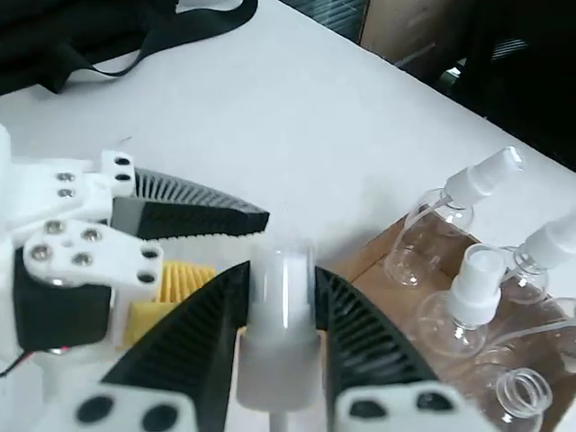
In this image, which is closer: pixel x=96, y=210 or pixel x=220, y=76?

pixel x=96, y=210

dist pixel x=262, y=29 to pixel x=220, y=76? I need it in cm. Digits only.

14.7

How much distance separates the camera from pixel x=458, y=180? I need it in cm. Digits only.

27.0

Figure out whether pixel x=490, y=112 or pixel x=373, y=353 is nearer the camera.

pixel x=373, y=353

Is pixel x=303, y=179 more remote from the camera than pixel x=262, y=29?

no

